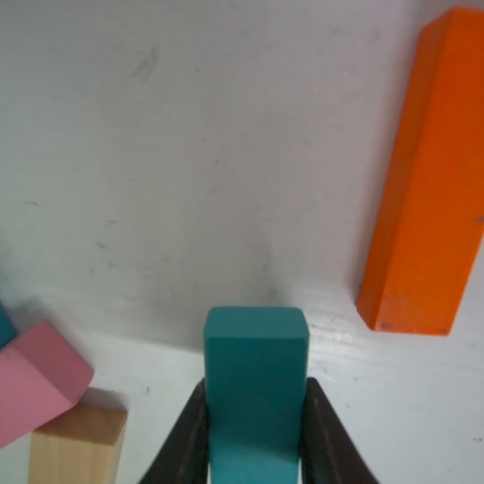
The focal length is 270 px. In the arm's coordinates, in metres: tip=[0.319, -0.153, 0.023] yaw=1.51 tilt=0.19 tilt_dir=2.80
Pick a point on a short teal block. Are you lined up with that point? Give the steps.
Short teal block: at (254, 369)
Where the gripper would land: (259, 391)
Error right in the image ≈ -0.001 m
Error up in the image ≈ 0.022 m
Image right, in the arm's axes = (cos(yaw), sin(yaw)) = (cos(1.51), sin(1.51)) = (0.061, 0.998)
Image up, in the arm's axes = (-sin(yaw), cos(yaw)) = (-0.998, 0.061)
Move = error right · image right + error up · image up = -0.001 · (0.061, 0.998) + 0.022 · (-0.998, 0.061) = (-0.022, 0.000) m
Goal = tip + move = (0.319, -0.153) + (-0.022, 0.000) = (0.297, -0.153) m
Distance to move = √((-0.022)² + 0.000²) = 0.022 m
Lined up (within 0.02 m)? 0.022 ≥ 0.02, so no
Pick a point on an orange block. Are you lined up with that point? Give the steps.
Orange block: at (453, 176)
Where the gripper would land: (259, 391)
Error right in the image ≈ 0.058 m
Error up in the image ≈ 0.069 m
Image right, in the arm's axes = (cos(yaw), sin(yaw)) = (cos(1.51), sin(1.51)) = (0.061, 0.998)
Image up, in the arm's axes = (-sin(yaw), cos(yaw)) = (-0.998, 0.061)
Move = error right · image right + error up · image up = 0.058 · (0.061, 0.998) + 0.069 · (-0.998, 0.061) = (-0.065, 0.062) m
Goal = tip + move = (0.319, -0.153) + (-0.065, 0.062) = (0.254, -0.091) m
Distance to move = √((-0.065)² + 0.062²) = 0.090 m
Lined up (within 0.02 m)? 0.090 ≥ 0.02, so no
